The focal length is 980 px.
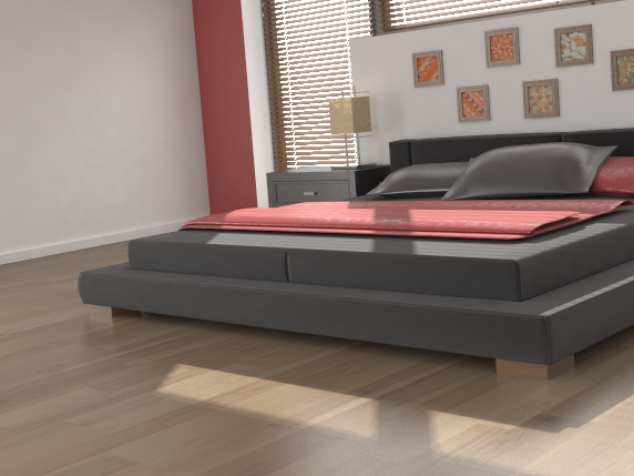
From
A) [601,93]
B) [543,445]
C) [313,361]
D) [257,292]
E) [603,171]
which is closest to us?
[543,445]

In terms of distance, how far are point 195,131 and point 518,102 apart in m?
2.63

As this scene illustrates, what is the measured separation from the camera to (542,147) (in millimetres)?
4664

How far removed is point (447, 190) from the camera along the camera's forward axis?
493cm

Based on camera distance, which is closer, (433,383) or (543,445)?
(543,445)

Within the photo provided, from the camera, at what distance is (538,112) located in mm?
5367

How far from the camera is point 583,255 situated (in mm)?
3278

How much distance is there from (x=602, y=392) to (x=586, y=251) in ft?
2.37

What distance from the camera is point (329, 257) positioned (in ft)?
11.3

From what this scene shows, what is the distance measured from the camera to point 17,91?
19.7ft

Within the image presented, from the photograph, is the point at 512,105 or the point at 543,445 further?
the point at 512,105

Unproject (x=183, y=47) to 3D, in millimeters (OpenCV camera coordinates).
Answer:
(-969, -1386, 7054)

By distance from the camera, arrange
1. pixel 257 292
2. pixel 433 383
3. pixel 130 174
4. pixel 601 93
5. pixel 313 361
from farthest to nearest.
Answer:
pixel 130 174
pixel 601 93
pixel 257 292
pixel 313 361
pixel 433 383

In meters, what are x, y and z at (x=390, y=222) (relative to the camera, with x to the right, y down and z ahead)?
(0.27, -0.06, 3.73)

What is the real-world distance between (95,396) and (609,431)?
1448 millimetres

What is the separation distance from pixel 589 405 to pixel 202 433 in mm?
986

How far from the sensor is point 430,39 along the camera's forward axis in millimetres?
5737

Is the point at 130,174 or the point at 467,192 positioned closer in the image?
the point at 467,192

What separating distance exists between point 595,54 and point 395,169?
129cm

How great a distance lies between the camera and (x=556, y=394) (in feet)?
8.82

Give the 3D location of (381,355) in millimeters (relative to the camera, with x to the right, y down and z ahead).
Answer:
(205, 376, 3200)

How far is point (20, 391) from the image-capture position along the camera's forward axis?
3.04 metres

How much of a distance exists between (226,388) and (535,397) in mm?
881
